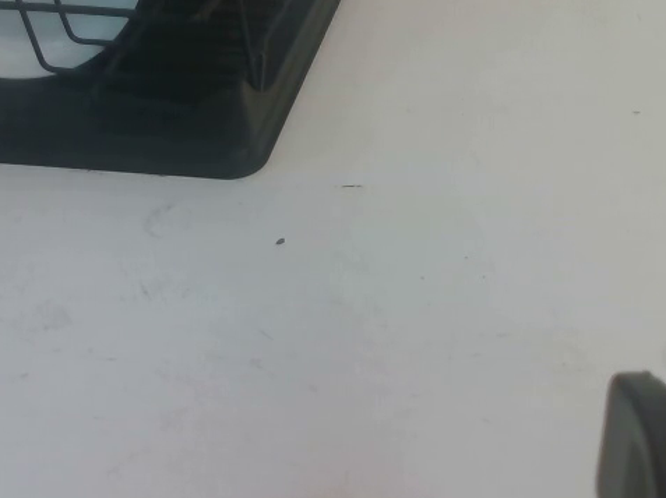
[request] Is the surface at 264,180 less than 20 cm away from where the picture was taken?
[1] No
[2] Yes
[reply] 1
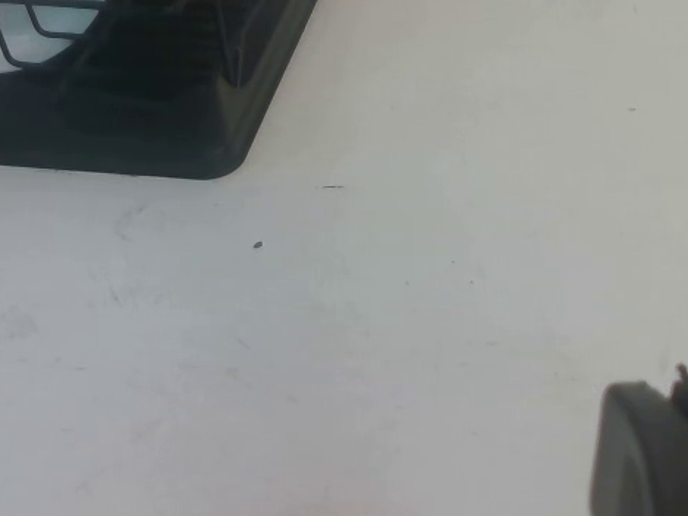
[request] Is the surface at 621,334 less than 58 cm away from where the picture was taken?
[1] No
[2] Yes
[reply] 2
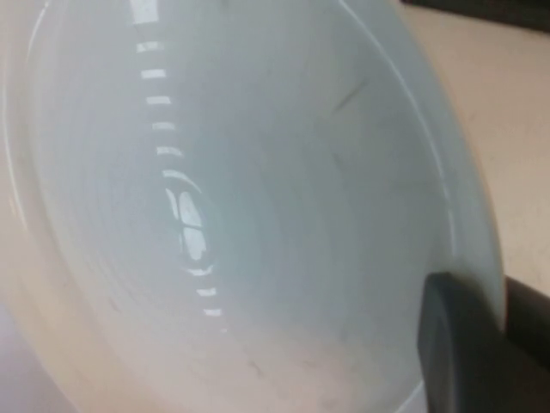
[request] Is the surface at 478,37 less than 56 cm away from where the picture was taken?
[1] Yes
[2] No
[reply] 1
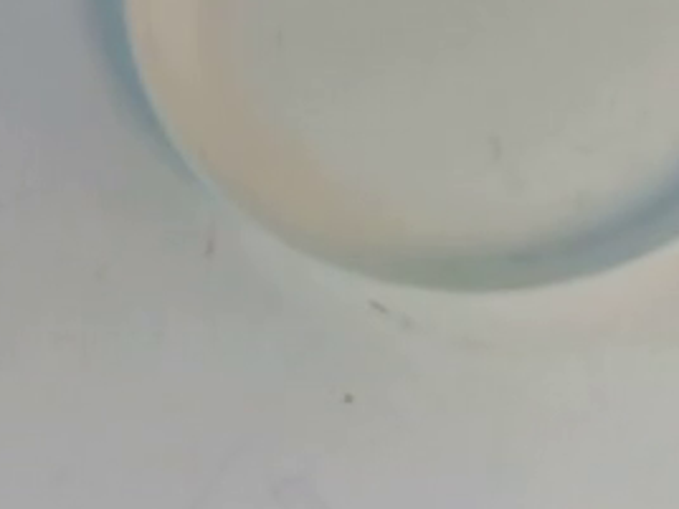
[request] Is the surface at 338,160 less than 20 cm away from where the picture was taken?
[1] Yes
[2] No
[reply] 2
